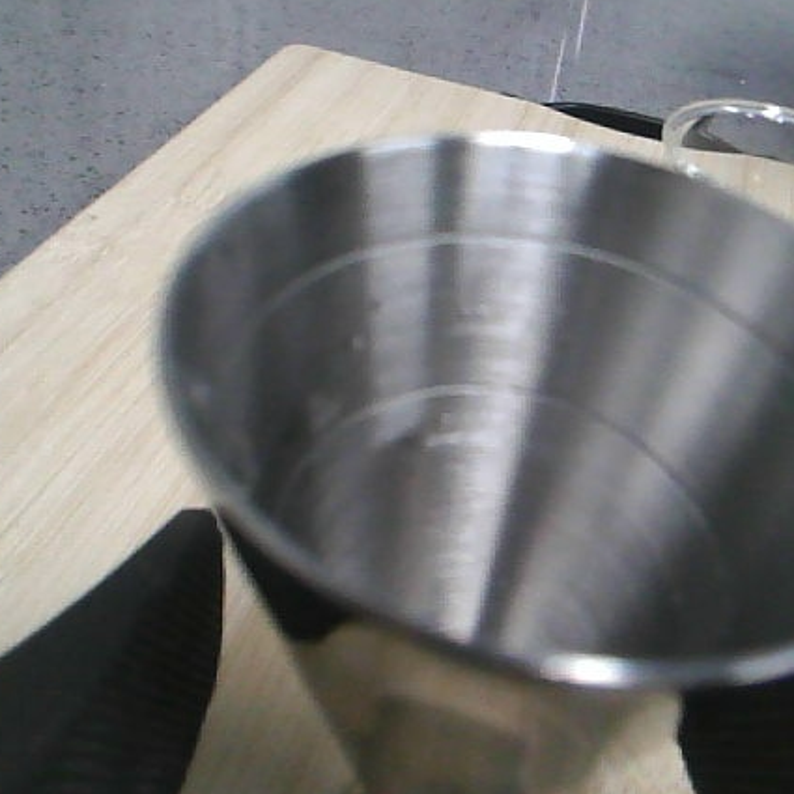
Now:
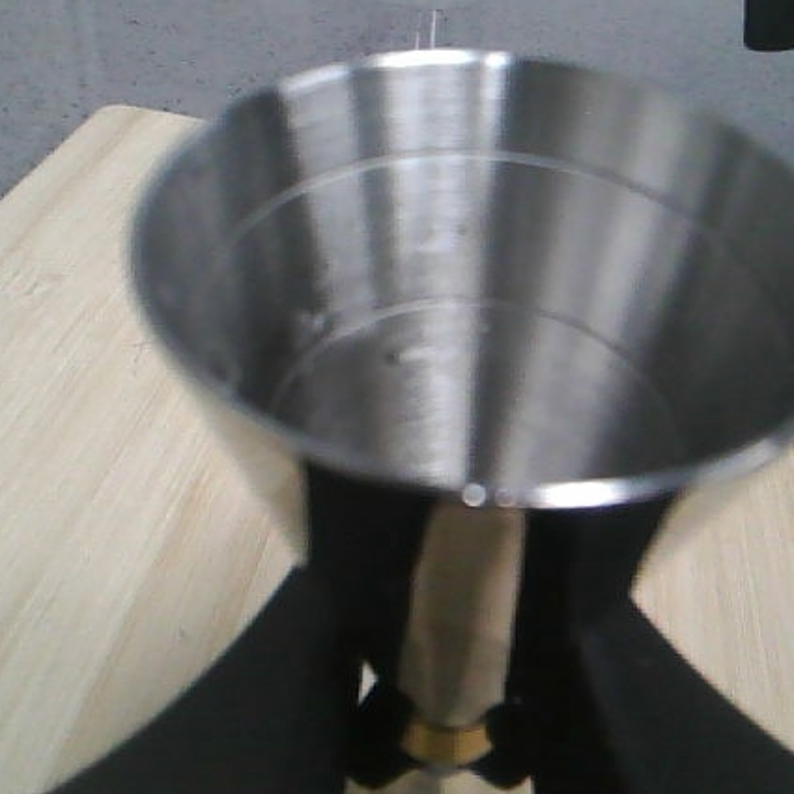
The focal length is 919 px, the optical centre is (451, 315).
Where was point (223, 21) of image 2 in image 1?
out of view
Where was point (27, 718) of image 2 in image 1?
hidden
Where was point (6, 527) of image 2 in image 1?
hidden
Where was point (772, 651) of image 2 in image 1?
out of view
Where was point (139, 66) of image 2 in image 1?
[316, 15]
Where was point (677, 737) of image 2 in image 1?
on the gripper
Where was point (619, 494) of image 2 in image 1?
on the gripper
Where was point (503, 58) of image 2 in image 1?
moved
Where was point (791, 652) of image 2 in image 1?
out of view
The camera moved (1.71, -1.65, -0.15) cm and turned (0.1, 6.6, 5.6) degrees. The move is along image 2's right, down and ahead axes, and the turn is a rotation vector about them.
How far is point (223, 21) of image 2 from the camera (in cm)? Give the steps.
Same point in image 1: out of view, so can't triangulate
Depth ≈ 47.4 cm
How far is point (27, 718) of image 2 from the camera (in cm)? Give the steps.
Same point in image 1: hidden, so can't triangulate
Depth ≈ 16.5 cm
